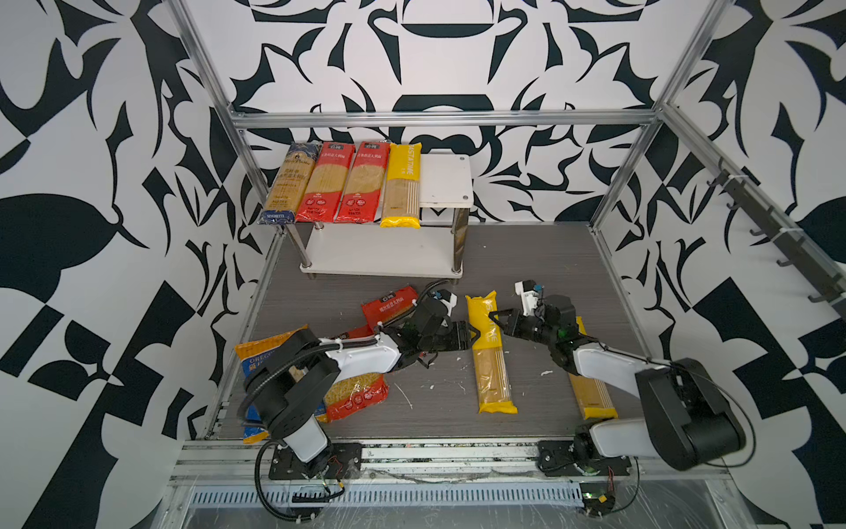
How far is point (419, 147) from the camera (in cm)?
92.6
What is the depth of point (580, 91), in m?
0.924
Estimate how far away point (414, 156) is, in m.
0.884
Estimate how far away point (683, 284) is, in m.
0.872
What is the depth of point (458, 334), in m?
0.765
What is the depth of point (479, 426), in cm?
81.1
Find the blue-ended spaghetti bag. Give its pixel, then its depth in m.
(287, 187), 0.801 m
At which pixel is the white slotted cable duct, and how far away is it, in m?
(545, 493), 0.720 m
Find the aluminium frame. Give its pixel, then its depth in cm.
(245, 119), 94.6 cm
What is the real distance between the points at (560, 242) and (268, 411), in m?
1.101
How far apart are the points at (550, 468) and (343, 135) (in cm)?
102.7
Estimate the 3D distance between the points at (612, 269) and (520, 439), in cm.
70.4
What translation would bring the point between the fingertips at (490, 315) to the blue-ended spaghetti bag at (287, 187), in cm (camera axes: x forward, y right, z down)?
-9.7, -50.5, -32.3
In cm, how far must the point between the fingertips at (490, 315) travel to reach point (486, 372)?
14.7
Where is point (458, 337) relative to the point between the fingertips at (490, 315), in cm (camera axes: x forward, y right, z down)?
-13.4, -9.9, 2.8
